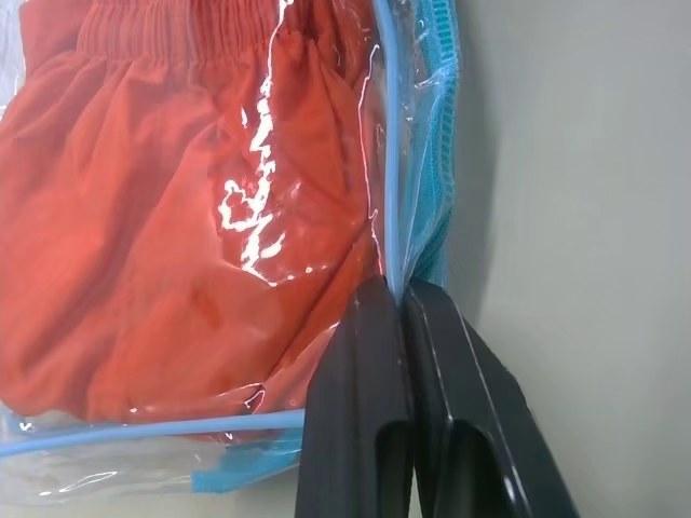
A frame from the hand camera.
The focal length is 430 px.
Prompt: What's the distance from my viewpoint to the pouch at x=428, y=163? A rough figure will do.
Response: 4 inches

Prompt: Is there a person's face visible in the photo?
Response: No, there is no face visible in the photo.

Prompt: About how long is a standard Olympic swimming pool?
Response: A standard Olympic swimming pool is 50 metres long.

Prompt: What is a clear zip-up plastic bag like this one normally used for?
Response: It is normally used to store or carry things while keeping them clean and visible.

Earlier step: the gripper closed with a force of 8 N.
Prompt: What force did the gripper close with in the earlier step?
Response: The gripper closed with a force of 8 N.

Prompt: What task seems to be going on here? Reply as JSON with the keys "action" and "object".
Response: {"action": "gripping the edge", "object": "clear plastic bag with folded fabric inside"}

